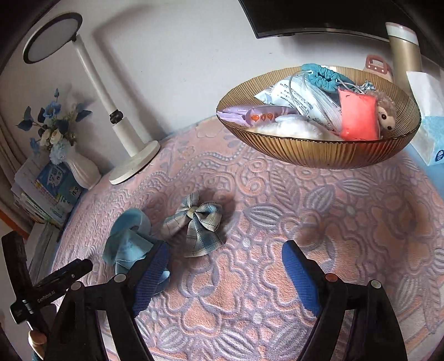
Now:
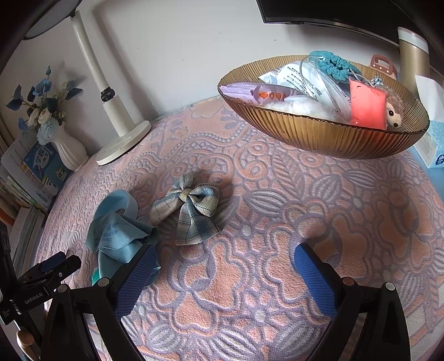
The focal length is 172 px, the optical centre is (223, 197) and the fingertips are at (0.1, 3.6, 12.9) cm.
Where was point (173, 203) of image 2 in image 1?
[181, 220]
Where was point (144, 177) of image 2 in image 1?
[155, 196]
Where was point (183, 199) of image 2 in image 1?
[190, 216]
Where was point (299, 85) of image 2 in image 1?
[292, 101]
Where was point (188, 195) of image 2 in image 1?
[195, 213]
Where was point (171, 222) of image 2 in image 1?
[181, 237]
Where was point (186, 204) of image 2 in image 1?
[193, 221]
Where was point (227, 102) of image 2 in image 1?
[225, 125]
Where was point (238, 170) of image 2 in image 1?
[239, 188]
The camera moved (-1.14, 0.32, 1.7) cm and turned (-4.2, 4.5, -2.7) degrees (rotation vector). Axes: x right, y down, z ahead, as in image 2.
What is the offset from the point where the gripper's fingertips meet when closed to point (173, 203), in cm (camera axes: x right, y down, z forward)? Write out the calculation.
In image 1: (181, 220)
Lens distortion: small
Corrected for the turn = (181, 220) rotated by (4.2, -4.5, 2.7) degrees = (166, 205)
Parallax in x = 166 - 173 = -7 px, too small to triangulate
Depth by eye ~ 15.8 cm
Right of the camera ~ -4.8 cm
Down from the camera ~ 0.6 cm
From the fingertips = (right, down, depth) - fingertips = (-4.8, 0.6, 15.8) - (0.1, 3.6, 12.9) = (-4.9, -3.0, 2.9) cm
Is that point where the fingertips would close? no
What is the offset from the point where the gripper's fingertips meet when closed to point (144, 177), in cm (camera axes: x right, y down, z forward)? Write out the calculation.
In image 1: (155, 196)
Lens distortion: small
Corrected for the turn = (155, 196) rotated by (4.2, -4.5, 2.7) degrees = (139, 179)
Parallax in x = 139 - 144 = -5 px, too small to triangulate
Depth by eye ~ 22.1 cm
Right of the camera ~ -11.2 cm
Down from the camera ~ -2.7 cm
From the fingertips = (right, down, depth) - fingertips = (-11.2, -2.7, 22.1) - (0.1, 3.6, 12.9) = (-11.3, -6.3, 9.2) cm
Is that point where the fingertips would close? no
